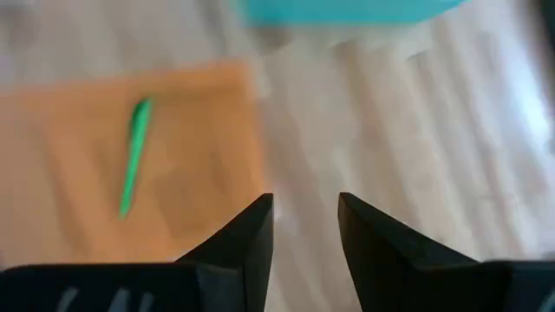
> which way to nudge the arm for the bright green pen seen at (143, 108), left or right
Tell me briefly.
Pretty sure it's left.
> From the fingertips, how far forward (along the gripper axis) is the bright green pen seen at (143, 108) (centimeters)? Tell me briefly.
About 22.8 centimetres along the axis.
